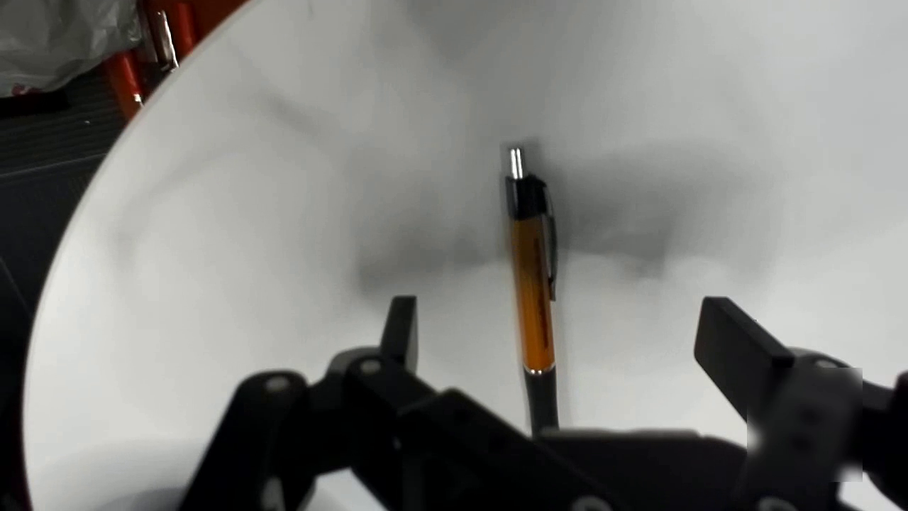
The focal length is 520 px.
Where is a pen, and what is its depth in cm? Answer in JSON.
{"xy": [534, 291], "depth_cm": 19.0}
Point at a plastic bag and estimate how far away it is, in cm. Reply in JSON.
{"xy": [64, 42], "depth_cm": 74.8}
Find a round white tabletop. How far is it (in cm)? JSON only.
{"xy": [234, 298], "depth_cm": 20.4}
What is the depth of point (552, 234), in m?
0.19
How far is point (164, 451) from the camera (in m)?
0.23
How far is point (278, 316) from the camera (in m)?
0.21
